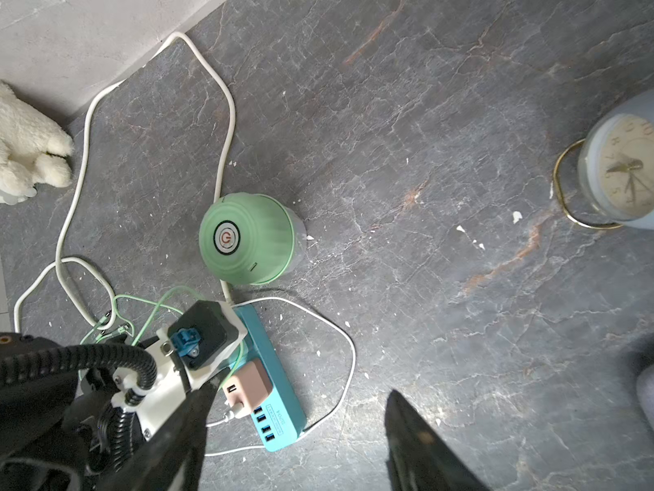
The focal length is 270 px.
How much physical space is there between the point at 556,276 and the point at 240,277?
0.285m

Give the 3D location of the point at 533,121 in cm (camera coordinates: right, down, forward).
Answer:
(18.9, -10.7, 27.7)

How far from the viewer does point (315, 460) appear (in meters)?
0.332

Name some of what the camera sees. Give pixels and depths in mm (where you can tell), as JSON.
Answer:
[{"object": "mint green grinder", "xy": [247, 237], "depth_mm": 231}, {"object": "power strip", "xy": [282, 408], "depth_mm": 310}, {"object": "clock", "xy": [634, 169]}]

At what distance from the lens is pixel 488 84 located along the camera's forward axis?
0.940 ft

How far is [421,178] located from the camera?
302 mm

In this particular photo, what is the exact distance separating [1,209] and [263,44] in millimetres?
687

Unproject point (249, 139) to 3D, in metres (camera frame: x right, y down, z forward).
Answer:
(-0.106, -0.132, 0.358)

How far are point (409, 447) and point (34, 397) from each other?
0.156 m

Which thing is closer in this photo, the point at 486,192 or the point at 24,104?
the point at 486,192

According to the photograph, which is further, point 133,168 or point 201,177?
point 133,168

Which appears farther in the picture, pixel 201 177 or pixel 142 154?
pixel 142 154

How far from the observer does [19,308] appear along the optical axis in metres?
0.508

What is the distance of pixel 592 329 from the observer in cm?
26.5

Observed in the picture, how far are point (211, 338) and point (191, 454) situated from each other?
0.134 m

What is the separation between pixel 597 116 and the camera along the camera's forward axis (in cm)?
26.5

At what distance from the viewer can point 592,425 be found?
0.870 ft

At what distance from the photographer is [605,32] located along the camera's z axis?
264mm
